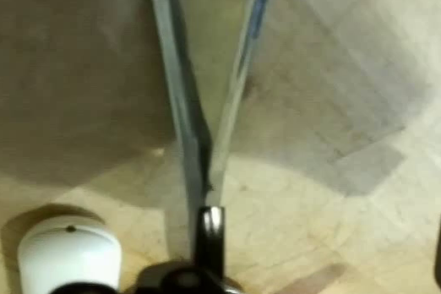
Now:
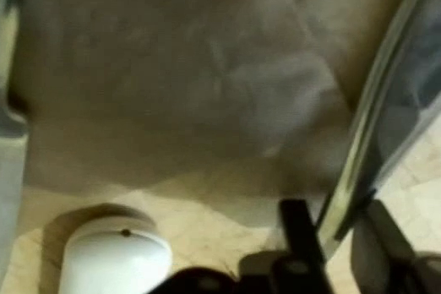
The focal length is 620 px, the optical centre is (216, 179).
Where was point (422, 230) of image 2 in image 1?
[362, 204]
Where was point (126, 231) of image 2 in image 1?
[71, 228]
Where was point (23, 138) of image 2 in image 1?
out of view
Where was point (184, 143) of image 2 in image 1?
[107, 134]
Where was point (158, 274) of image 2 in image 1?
[109, 270]
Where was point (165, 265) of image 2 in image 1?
[115, 260]
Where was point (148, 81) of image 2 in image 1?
[57, 76]
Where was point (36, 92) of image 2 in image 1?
out of view
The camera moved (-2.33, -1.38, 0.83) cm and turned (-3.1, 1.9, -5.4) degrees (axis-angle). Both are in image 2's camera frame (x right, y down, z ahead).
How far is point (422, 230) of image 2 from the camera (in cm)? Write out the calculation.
Match in image 1: (362, 204)
Lens distortion: small
Without the rotation = (362, 204) rotated by (3.1, -1.9, 5.4) degrees = (339, 183)
Parallax in x = 339 - 422 = -83 px
Pixels from centre = 339 - 216 = 123 px
Depth = (focal length · move right - pixels from centre · move ahead) / parallax = (620 · (-2.33) - 123 · 0.83) / (-83) = (-1444.6 - 102.09) / (-83) = -1546.69 / (-83) = 18.6 cm
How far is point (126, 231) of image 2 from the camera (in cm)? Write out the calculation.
Match in image 1: (71, 228)
Lens distortion: small
Without the rotation = (71, 228) rotated by (3.1, -1.9, 5.4) degrees = (47, 180)
Parallax in x = 47 - 126 = -79 px
Pixels from centre = 47 - 216 = -169 px
Depth = (focal length · move right - pixels from centre · move ahead) / parallax = (620 · (-2.33) - (-169) · 0.83) / (-79) = (-1444.6 - (-140.27)) / (-79) = -1304.33 / (-79) = 16.5 cm
